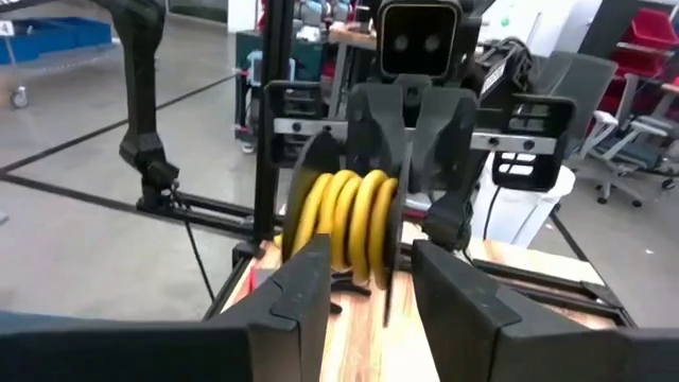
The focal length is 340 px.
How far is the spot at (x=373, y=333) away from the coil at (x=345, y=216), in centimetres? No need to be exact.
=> 50 cm
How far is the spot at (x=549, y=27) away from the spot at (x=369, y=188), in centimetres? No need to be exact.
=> 489 cm
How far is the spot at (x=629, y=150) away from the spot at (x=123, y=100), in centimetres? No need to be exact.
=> 455 cm
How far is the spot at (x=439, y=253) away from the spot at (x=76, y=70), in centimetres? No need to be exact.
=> 487 cm
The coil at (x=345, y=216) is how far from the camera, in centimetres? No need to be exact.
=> 11 cm, roughly.
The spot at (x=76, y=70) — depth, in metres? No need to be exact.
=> I'd say 3.74 m.
